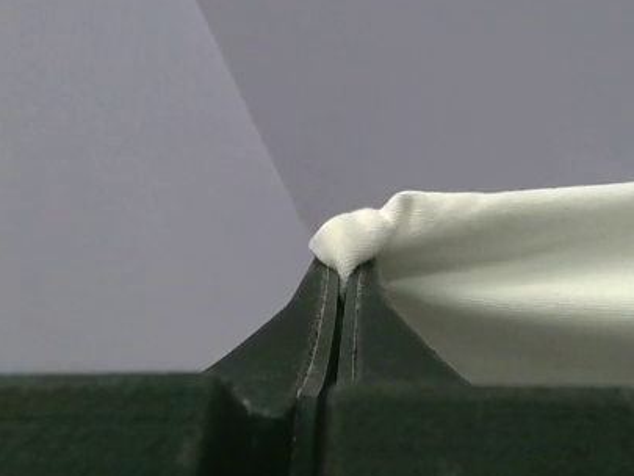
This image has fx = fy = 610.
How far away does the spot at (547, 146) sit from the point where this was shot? About 741 mm from the camera.
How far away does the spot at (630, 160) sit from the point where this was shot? About 685 mm from the camera.
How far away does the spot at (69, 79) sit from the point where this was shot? About 597 mm from the camera.
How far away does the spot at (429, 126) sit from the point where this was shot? About 770 mm from the camera.
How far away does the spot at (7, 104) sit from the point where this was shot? About 540 mm from the camera.
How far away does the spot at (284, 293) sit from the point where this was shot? About 794 mm from the camera.
